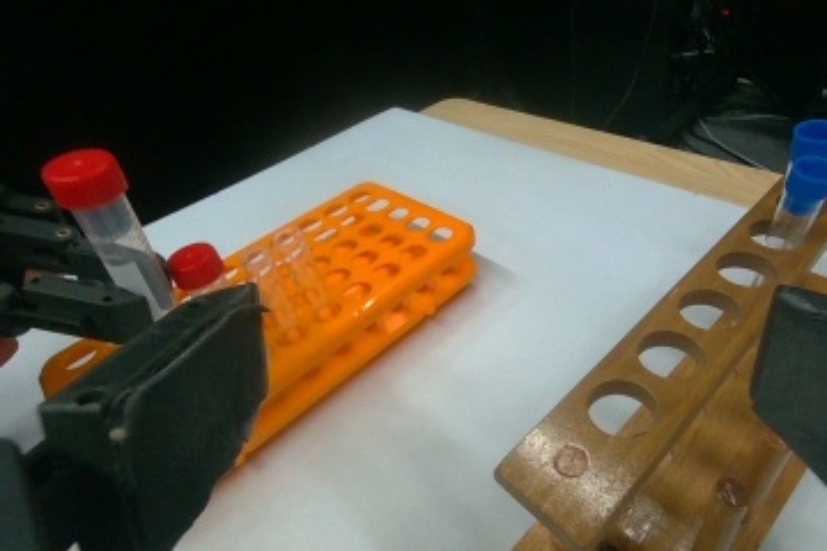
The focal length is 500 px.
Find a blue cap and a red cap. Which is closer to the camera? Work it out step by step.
Blue cap: pixel (814, 175), depth ≈ 19.7 cm
Red cap: pixel (83, 177), depth ≈ 15.8 cm
Depths: 15.8 < 19.7
Closer: red cap
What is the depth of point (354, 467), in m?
0.259
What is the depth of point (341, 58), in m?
1.262
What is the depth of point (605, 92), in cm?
152.0
